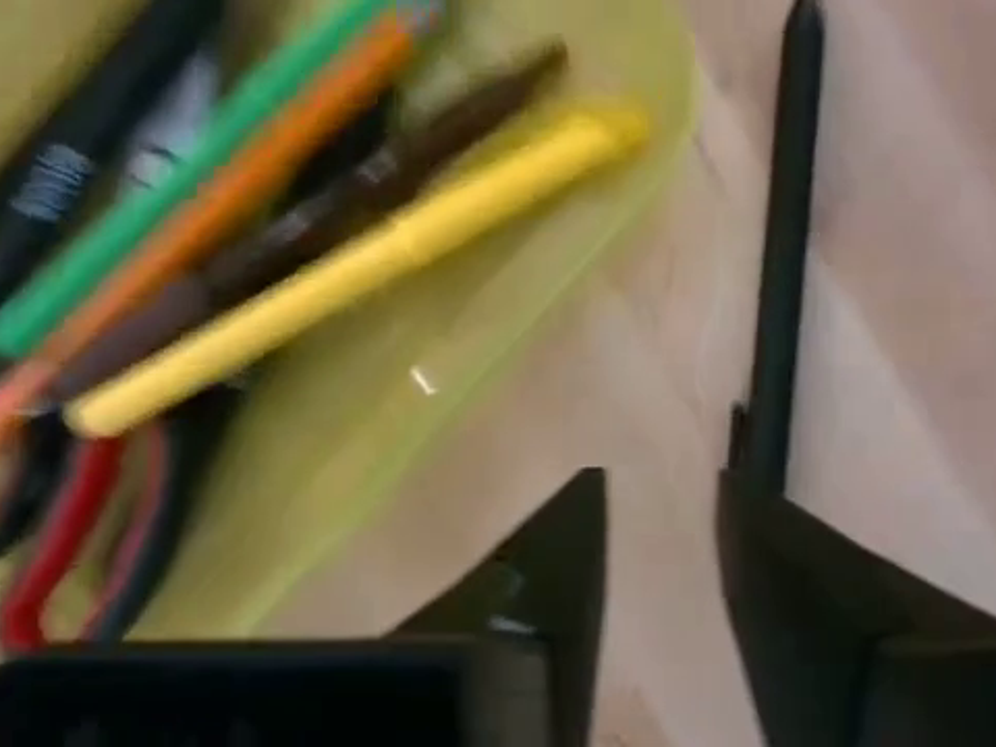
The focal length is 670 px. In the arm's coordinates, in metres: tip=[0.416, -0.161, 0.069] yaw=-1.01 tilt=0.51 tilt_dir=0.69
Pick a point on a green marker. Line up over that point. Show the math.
Green marker: at (179, 191)
Where the gripper would land: (659, 494)
Offset right in the picture: about -0.110 m
Offset up in the picture: about 0.068 m
Picture right, in the arm's axes = (cos(yaw), sin(yaw)) = (cos(-1.01), sin(-1.01)) = (0.532, -0.847)
Picture up, in the arm's axes = (-sin(yaw), cos(yaw)) = (0.847, 0.532)
Move = offset right * picture right + offset up * picture up = -0.110 * (0.532, -0.847) + 0.068 * (0.847, 0.532) = (-0.001, 0.129) m
Goal = tip + move = (0.416, -0.161) + (-0.001, 0.129) = (0.415, -0.032) m
Distance to move = sqrt((-0.001)^2 + 0.129^2) = 0.129 m
Lined up already (within 0.02 m)? 0.129 >= 0.02, so no
